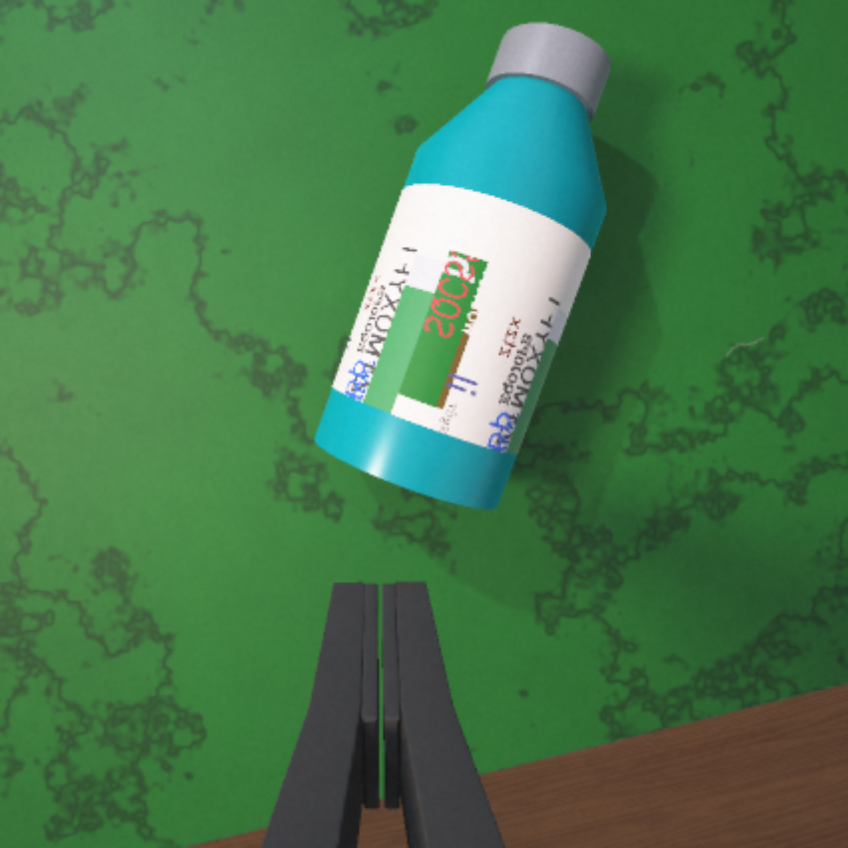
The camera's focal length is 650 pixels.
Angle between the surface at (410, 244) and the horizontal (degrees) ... 47°
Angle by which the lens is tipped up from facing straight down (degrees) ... 6°
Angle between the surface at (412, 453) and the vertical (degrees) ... 86°
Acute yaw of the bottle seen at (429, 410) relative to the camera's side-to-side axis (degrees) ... 70°
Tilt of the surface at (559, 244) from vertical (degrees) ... 56°
